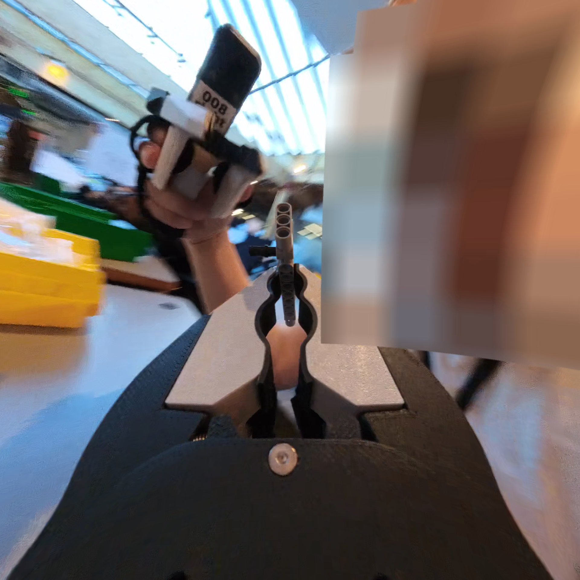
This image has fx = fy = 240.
Could you check if the dark grey perforated beam located at (288, 295) is closer to the camera than 8 cm? Reply YES or NO.
Answer: NO.
Tell me if the pale table located at (125, 345) is beyond 80 cm from the camera. Reply YES or NO.
Answer: NO.
If I'm looking through this camera, how far away is the black pin located at (260, 251)? Use a full sentence.
Answer: The estimated depth of the black pin located at (260, 251) from the camera is 13.7 cm.
